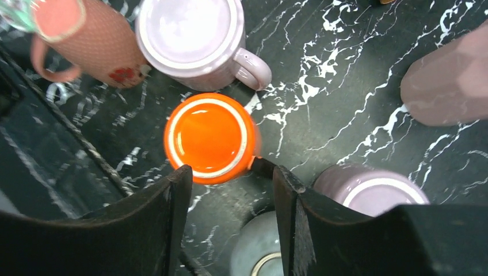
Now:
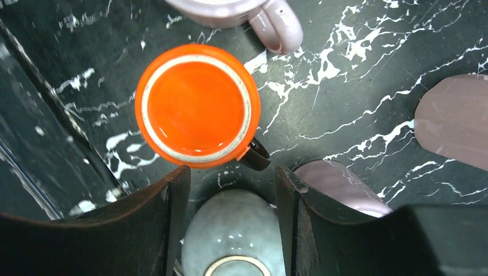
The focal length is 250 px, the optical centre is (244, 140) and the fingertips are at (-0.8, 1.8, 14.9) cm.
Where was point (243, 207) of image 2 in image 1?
[271, 217]
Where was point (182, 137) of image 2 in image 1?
[200, 161]
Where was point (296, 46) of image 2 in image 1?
[267, 77]
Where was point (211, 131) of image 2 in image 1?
[220, 150]
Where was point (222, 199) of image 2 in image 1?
[255, 219]
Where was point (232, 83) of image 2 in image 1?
[226, 111]
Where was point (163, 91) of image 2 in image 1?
[181, 132]
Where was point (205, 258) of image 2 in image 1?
[246, 265]
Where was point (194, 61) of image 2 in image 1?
[196, 104]
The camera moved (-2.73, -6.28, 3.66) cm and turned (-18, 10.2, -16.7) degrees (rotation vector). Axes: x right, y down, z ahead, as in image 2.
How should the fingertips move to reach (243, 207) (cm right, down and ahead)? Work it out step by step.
Same point in image 1: (271, 217)
Lens distortion: small
Corrected for the turn = (271, 217) rotated by (18, -10.2, 16.7) degrees = (215, 135)
Disparity in y = 135 - 207 = -72 px
Pixels from centre = 135 - 140 = -5 px
Depth = (focal length × move down - pixels from centre × move ahead) / disparity = (250 × (-6.28) - (-5) × 3.66) / (-72) = (-1570 - (-18.3)) / (-72) = -1551.7 / (-72) = 21.6 cm
Right of the camera = (x - centre x) × depth / focal length = (243 - 244) × 21.6 / 250 = -0.1 cm
Down from the camera = (y - centre y) × depth / focal length = (207 - 140) × 21.6 / 250 = 5.8 cm
From the fingertips = (right, down, depth) - fingertips = (-0.1, 5.8, 21.6) - (-0.8, 1.8, 14.9) = (0.7, 4.0, 6.7) cm
Between the fingers? no
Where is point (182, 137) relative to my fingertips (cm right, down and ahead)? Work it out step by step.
Same point in image 1: (200, 161)
Lens distortion: small
Corrected for the turn = (200, 161) rotated by (18, -10.2, 16.7) degrees = (158, 59)
Disparity in y = 59 - 137 = -78 px
Pixels from centre = 59 - 140 = -81 px
Depth = (focal length × move down - pixels from centre × move ahead) / disparity = (250 × (-6.28) - (-81) × 3.66) / (-78) = (-1570 - (-296.46)) / (-78) = -1273.54 / (-78) = 16.3 cm
Right of the camera = (x - centre x) × depth / focal length = (182 - 244) × 16.3 / 250 = -4.0 cm
Down from the camera = (y - centre y) × depth / focal length = (137 - 140) × 16.3 / 250 = -0.2 cm
From the fingertips = (right, down, depth) - fingertips = (-4.0, -0.2, 16.3) - (-0.8, 1.8, 14.9) = (-3.2, -2.0, 1.4) cm
Between the fingers? no
